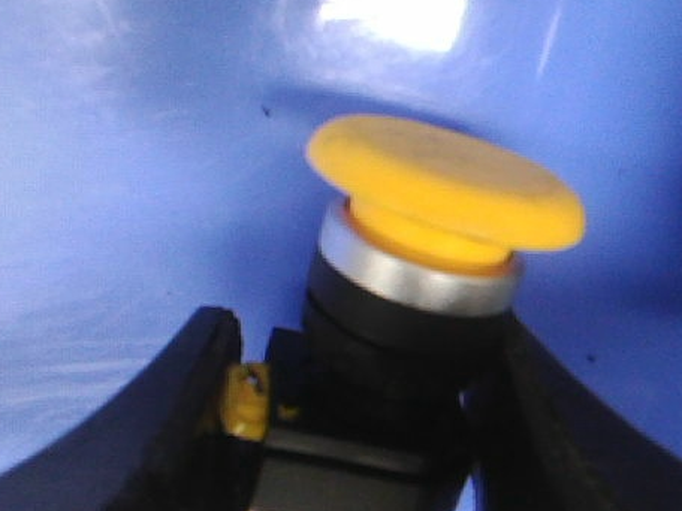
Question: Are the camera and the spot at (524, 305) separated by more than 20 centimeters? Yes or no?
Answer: No

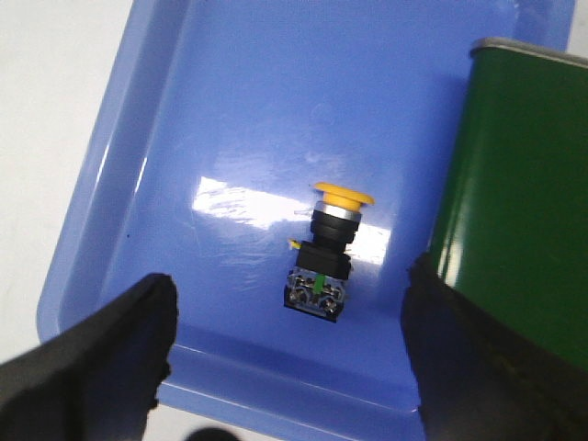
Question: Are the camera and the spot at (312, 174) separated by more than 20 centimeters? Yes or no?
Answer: Yes

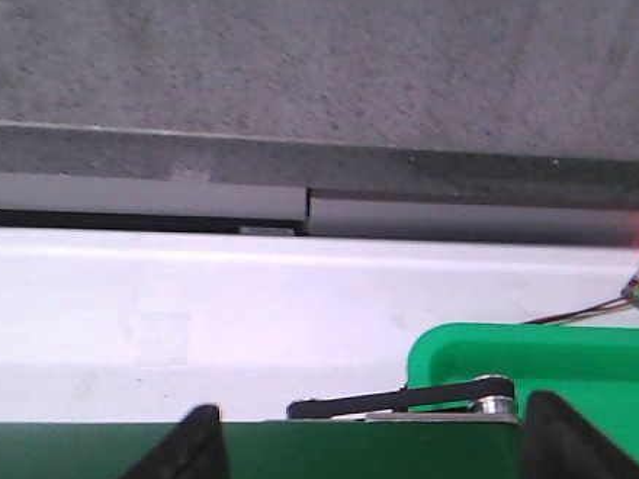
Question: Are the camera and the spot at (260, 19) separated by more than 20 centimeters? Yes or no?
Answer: Yes

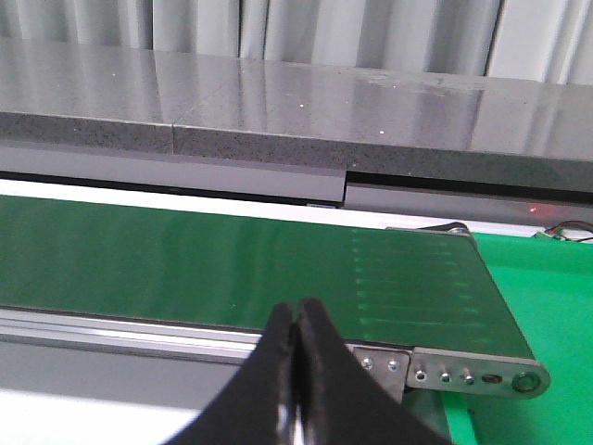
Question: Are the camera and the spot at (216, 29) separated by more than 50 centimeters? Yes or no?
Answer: Yes

